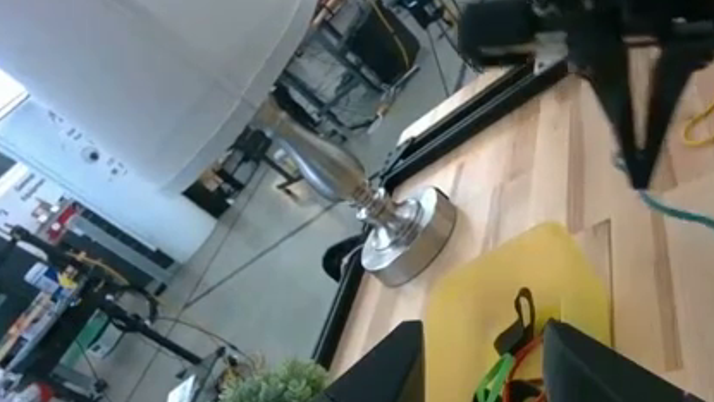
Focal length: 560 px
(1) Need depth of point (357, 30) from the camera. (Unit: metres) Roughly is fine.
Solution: 4.17 metres.
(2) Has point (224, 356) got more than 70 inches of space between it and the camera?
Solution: Yes.
